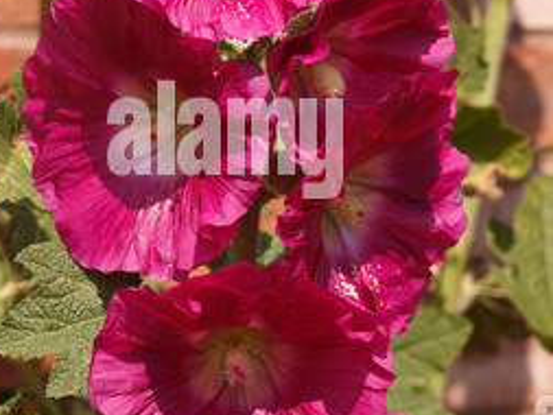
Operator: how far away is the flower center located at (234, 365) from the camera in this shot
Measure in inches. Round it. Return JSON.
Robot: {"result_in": 26}
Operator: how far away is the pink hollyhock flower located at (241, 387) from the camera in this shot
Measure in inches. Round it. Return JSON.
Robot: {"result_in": 26}
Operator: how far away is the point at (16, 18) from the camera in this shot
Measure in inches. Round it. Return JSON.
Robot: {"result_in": 40}
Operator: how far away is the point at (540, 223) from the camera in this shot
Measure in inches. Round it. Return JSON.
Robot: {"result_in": 39}
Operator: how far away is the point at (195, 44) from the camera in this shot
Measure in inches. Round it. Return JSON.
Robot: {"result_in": 25}
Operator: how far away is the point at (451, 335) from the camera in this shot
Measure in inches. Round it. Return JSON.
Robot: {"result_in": 36}
